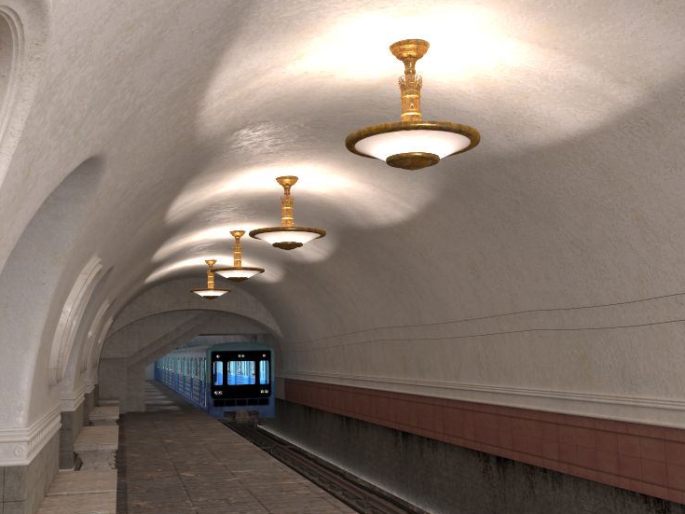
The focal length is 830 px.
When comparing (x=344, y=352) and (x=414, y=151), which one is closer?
(x=414, y=151)

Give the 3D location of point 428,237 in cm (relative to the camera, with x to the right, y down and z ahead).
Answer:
(118, -27, 1135)

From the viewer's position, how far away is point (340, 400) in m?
19.3

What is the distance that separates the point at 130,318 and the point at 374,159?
1613cm

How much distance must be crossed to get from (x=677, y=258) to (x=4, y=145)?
6.21m

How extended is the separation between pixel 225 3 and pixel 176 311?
71.1 ft

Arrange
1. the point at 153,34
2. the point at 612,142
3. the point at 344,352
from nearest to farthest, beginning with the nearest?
the point at 153,34, the point at 612,142, the point at 344,352

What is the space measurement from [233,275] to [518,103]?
9047 mm

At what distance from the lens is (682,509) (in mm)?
7706

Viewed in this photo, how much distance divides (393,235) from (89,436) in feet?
18.5

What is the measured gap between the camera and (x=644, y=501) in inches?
325

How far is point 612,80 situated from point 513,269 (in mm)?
4096

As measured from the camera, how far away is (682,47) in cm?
539

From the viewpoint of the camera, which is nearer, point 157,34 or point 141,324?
point 157,34

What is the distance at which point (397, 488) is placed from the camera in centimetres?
1558

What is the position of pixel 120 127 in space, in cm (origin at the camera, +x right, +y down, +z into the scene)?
(-123, -72, 455)

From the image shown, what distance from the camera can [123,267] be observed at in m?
12.1

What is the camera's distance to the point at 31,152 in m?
3.08

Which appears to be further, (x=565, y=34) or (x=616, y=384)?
(x=616, y=384)

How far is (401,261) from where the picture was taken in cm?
1291

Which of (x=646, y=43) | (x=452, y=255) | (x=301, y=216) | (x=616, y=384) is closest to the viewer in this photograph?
(x=646, y=43)

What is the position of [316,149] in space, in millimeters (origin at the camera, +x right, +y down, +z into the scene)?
(-298, -1223, 9400)

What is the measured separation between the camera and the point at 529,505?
1056 cm
